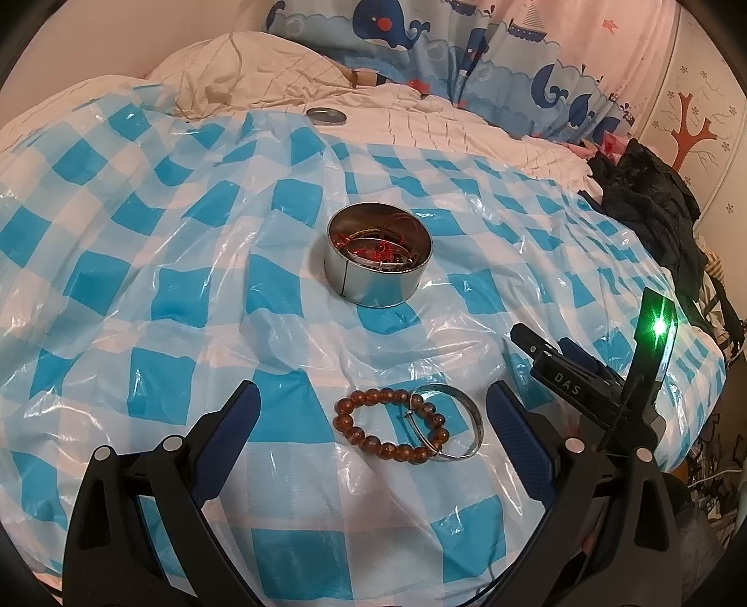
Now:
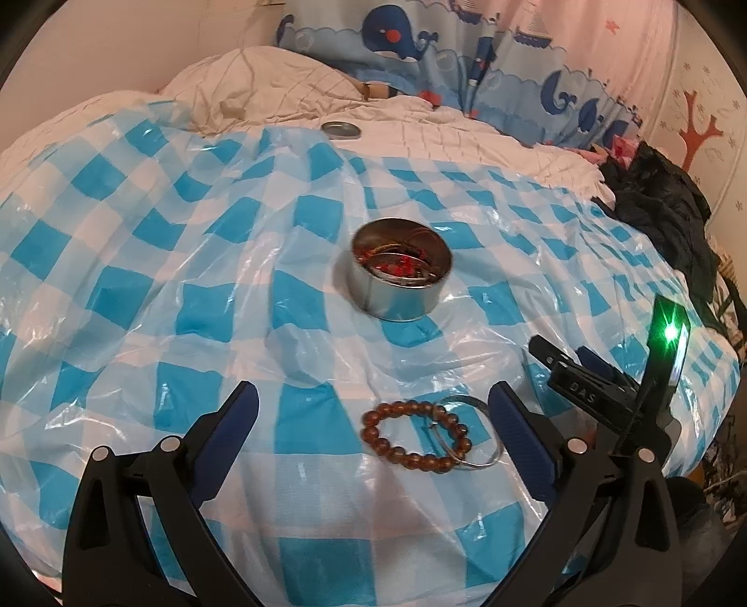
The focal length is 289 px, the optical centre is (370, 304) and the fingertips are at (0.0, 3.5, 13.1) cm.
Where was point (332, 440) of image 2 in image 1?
[304, 428]
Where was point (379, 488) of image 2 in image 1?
[353, 478]
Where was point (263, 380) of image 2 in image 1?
[237, 366]
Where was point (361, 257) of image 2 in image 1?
[339, 242]
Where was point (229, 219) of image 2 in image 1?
[208, 203]
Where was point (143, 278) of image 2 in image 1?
[120, 262]
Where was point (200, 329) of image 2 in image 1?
[176, 314]
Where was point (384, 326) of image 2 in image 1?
[360, 312]
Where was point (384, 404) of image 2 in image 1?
[358, 391]
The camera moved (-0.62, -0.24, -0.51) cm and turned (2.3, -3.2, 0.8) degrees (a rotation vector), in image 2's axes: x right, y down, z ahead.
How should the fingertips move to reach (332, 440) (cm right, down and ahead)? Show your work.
Same point in image 1: (304, 428)
Lens distortion: too large to triangulate
Estimated depth ≈ 16.3 cm
Right of the camera ≈ -2.4 cm
Down from the camera ≈ 8.4 cm
From the fingertips = (right, down, depth) − fingertips = (-2.4, 8.4, 16.3) − (0.0, 3.5, 13.1) = (-2.4, 4.9, 3.2) cm
Would the fingertips close on that exact spot? no
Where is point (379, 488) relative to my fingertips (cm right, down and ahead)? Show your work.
Same point in image 1: (353, 478)
Lens distortion: too large to triangulate
Estimated depth ≈ 14.4 cm
Right of the camera ≈ 0.5 cm
Down from the camera ≈ 10.8 cm
From the fingertips = (right, down, depth) − fingertips = (0.5, 10.8, 14.4) − (0.0, 3.5, 13.1) = (0.5, 7.3, 1.3) cm
Would the fingertips close on that exact spot? no
